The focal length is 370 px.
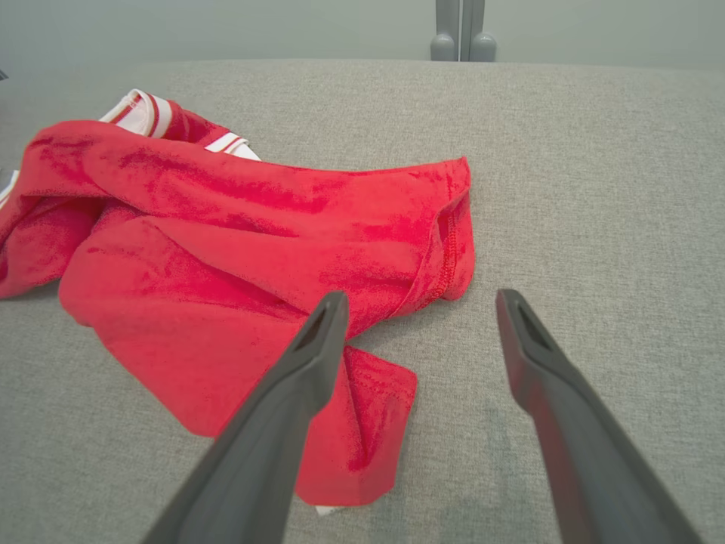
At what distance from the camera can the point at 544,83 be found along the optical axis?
0.32 m

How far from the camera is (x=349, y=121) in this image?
0.32 m

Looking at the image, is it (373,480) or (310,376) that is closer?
(310,376)

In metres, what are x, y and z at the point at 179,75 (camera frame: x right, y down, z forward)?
(-0.192, -0.207, 0.411)

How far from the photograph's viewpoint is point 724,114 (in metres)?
0.27

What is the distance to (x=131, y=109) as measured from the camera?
273 millimetres

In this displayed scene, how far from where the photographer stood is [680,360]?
7.28 inches

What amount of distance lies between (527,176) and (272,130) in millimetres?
213

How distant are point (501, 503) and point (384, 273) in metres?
0.13

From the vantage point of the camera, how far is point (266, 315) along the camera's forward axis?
200mm

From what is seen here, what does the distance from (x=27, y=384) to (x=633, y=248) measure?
1.304 ft

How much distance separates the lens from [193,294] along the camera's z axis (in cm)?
21.9

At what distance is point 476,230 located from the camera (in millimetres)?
242

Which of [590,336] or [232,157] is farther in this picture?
[232,157]

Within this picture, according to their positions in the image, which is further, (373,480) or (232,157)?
(232,157)

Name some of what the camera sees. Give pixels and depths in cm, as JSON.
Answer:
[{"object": "garment", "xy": [227, 227], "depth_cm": 22.1}]

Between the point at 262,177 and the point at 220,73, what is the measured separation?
22.1 cm

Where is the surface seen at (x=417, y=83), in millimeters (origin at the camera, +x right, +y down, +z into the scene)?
(51, -175, 341)
